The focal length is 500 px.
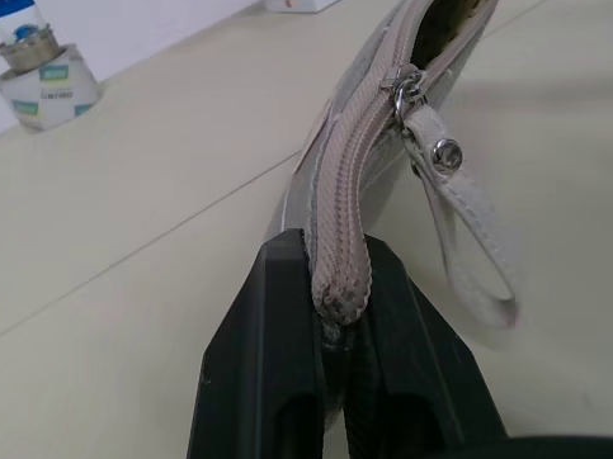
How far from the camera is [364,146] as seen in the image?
0.085 metres

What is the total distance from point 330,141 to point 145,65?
52.2 centimetres

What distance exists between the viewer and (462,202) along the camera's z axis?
0.090 meters

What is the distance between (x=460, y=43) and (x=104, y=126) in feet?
1.287

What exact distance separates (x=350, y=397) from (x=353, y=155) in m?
0.037

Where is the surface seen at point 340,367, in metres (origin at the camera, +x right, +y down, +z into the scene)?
(0.005, 0.019, 0.071)

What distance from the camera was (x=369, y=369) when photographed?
6.3 cm

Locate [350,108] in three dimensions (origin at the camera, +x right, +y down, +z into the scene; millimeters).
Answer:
(8, -22, 91)

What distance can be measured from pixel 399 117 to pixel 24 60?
1.566 ft

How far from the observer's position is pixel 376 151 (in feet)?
0.294

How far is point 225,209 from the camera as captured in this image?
0.877 ft

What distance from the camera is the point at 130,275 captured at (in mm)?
244

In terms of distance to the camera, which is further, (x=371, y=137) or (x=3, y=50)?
(x=3, y=50)

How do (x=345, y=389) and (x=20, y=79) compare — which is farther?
(x=20, y=79)

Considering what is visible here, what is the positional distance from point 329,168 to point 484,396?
0.039 m

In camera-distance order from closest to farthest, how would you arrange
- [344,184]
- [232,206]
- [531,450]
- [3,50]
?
[531,450] → [344,184] → [232,206] → [3,50]

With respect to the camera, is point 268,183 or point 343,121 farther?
point 268,183

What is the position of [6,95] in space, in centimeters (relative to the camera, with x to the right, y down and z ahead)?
(-29.3, -13.1, 46.1)

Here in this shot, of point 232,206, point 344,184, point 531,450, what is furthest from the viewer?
point 232,206

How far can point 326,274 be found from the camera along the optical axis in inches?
2.75

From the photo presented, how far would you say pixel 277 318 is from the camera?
64 millimetres

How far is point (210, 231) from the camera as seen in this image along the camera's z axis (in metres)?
0.255

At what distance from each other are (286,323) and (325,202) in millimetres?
22
